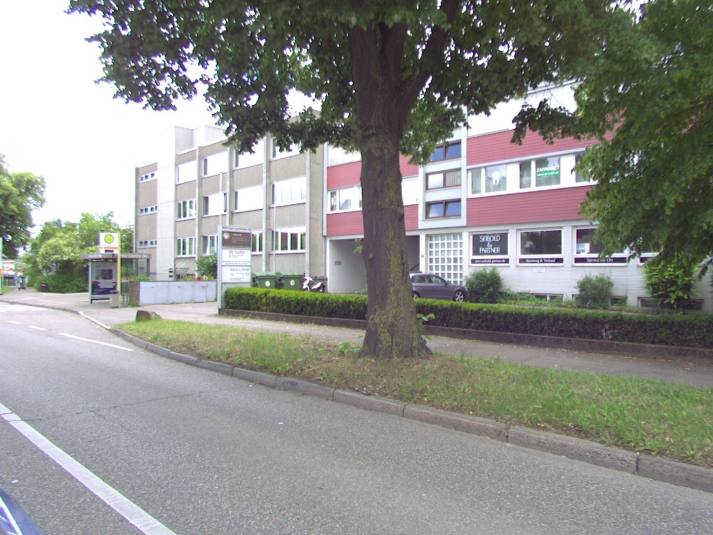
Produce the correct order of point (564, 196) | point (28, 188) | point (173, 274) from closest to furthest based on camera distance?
point (564, 196)
point (173, 274)
point (28, 188)

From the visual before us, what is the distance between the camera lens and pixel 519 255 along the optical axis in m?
22.8

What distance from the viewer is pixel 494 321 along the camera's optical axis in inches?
411

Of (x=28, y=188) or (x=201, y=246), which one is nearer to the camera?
(x=201, y=246)

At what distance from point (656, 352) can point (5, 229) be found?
63476mm

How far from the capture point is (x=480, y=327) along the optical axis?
10741 mm

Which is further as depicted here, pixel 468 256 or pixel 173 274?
pixel 173 274

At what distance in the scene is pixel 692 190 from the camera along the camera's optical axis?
22.5ft

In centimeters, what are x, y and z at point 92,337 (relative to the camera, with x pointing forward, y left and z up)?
(1446, 740, -192)

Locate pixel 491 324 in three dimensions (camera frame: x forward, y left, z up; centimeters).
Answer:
(1065, -300, -123)

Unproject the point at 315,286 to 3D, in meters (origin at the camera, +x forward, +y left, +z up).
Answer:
(30.84, 2.50, -1.12)

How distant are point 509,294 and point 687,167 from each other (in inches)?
596

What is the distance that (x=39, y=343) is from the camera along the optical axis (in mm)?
12906

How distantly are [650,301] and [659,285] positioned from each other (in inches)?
62.8

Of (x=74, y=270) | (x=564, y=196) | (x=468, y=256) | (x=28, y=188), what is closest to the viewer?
(x=564, y=196)

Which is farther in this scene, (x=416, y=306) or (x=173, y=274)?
(x=173, y=274)

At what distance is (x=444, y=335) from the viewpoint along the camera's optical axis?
434 inches

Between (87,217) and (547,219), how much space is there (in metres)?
48.8

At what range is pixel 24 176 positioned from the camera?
185 ft

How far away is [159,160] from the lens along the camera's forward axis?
47999 mm

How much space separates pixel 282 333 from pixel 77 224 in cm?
5718

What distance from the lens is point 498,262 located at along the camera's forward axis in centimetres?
2354

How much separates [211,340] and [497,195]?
17.1 metres
